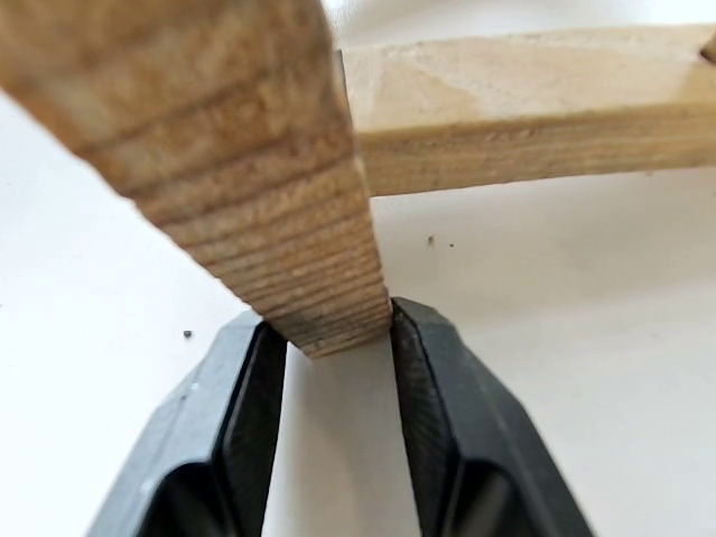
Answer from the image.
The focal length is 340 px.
**Question:** What depth would a depth sensor at the camera report for point x=214, y=216? In cm, please. Digits only.
**Answer:** 5.2

**Question:** Point x=492, y=163 is how far from the camera? In cm, please. Digits only.
**Answer:** 9.4

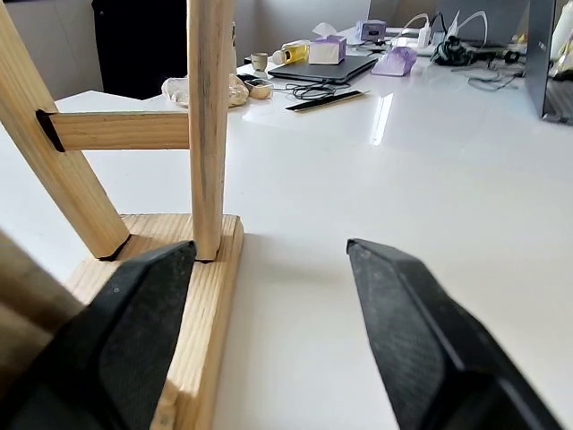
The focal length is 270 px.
**Question:** What depth would a depth sensor at the camera report for point x=290, y=107? In cm, please. Digits only.
**Answer:** 58.6

**Question:** Point x=494, y=57 is how far from the camera? In cm, please. Digits only.
**Answer:** 79.8

